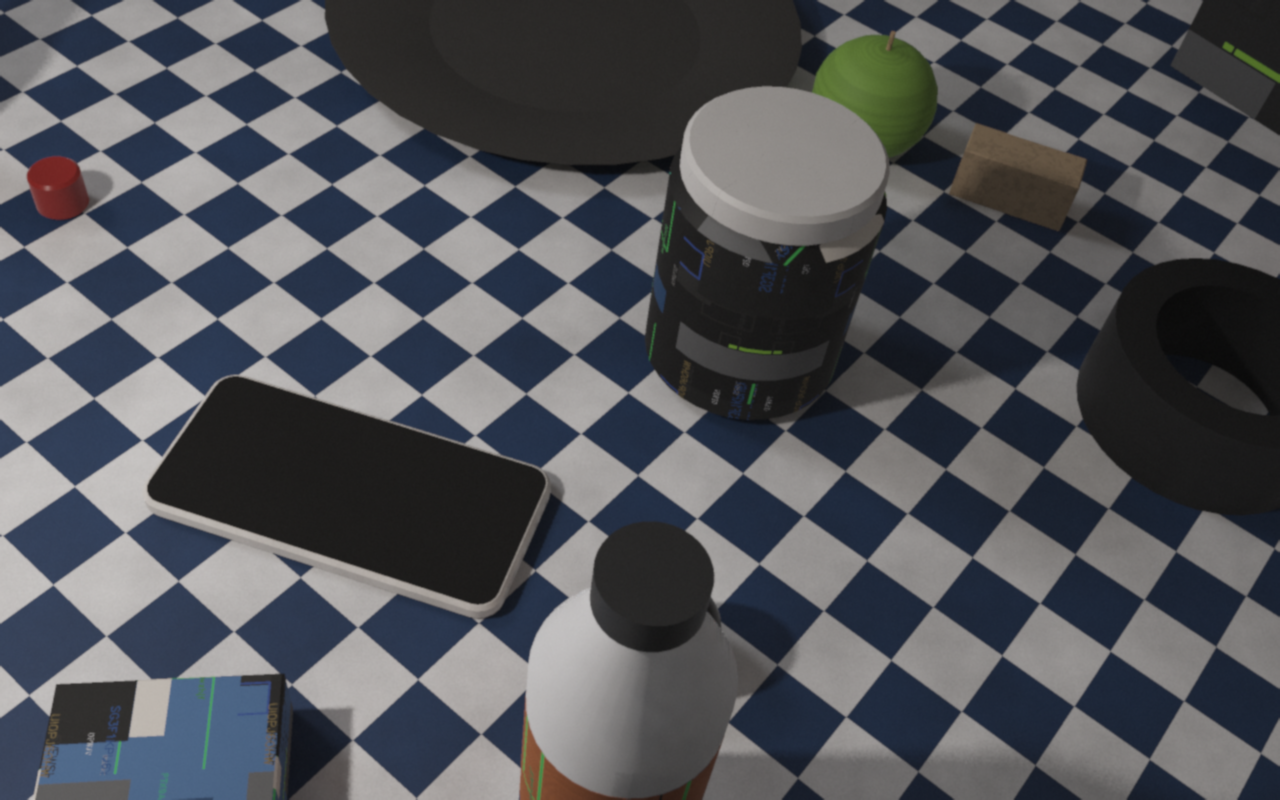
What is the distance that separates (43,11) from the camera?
0.705 metres

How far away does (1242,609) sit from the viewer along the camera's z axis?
53.3 cm

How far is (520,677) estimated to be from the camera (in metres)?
0.481

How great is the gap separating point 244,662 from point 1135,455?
38.2 cm

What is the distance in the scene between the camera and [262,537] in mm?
499

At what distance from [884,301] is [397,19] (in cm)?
31.6

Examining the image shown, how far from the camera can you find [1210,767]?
0.486 metres

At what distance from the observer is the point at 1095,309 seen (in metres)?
0.638

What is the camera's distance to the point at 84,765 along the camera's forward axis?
1.358 ft

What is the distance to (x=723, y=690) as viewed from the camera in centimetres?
34.4

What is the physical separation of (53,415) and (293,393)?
9.8 centimetres

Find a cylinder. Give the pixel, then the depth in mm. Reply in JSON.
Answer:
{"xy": [58, 187], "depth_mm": 592}

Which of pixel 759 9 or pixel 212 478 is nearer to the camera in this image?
pixel 212 478

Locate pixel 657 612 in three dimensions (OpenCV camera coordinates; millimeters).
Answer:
(4, 51, 308)

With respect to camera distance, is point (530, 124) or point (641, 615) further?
point (530, 124)

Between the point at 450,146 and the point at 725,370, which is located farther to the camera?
the point at 450,146

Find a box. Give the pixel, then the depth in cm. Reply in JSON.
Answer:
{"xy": [1018, 177], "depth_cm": 65.9}

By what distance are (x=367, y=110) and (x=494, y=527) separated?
278mm

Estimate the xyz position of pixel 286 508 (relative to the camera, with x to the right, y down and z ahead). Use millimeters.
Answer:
(-140, 43, 508)
